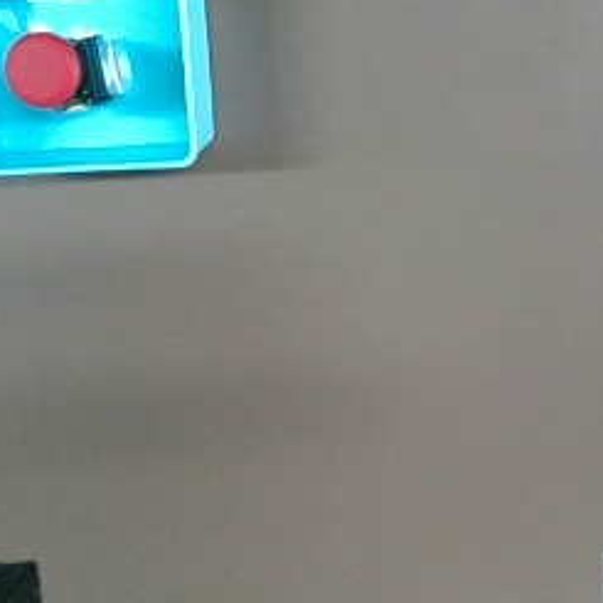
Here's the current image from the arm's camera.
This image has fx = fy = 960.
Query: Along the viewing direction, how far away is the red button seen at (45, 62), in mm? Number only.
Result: 479
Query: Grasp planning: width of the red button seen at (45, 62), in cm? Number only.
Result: 3.7
